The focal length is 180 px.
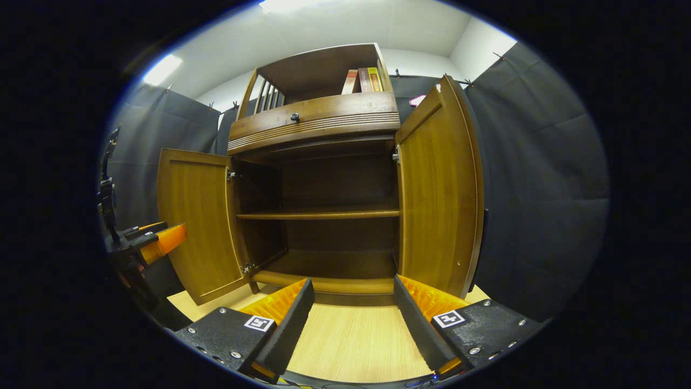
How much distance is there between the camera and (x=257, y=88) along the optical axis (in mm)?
630

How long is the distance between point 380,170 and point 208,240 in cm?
49.1

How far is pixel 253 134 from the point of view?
1.005 feet

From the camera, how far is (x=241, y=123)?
1.021ft

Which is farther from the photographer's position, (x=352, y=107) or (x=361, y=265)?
(x=361, y=265)

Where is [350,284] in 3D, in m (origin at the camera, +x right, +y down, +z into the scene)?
(0.007, 0.213, 0.334)

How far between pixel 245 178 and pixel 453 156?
43.0cm

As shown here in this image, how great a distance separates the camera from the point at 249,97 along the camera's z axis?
1.040 ft

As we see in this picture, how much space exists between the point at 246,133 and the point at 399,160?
32.1cm

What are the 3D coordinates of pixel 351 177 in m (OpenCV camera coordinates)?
(0.013, -0.073, 0.519)

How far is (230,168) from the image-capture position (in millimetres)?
324

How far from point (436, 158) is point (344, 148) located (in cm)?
26.6

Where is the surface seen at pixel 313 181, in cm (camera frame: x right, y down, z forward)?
(-10.6, -6.3, 53.7)

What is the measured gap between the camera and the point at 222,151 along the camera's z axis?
693mm

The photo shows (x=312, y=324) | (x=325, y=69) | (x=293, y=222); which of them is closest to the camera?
(x=312, y=324)

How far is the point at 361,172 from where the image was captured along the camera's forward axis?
1.685 ft

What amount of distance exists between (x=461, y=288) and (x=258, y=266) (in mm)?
459

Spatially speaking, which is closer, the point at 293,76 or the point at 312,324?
the point at 312,324

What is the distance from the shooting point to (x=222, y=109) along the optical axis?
66.4 cm

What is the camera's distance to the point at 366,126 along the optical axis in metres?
0.269

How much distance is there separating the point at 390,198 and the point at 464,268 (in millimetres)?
414

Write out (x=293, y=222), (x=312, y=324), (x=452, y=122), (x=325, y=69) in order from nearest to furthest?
(x=452, y=122), (x=312, y=324), (x=325, y=69), (x=293, y=222)

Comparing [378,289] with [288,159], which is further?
[288,159]
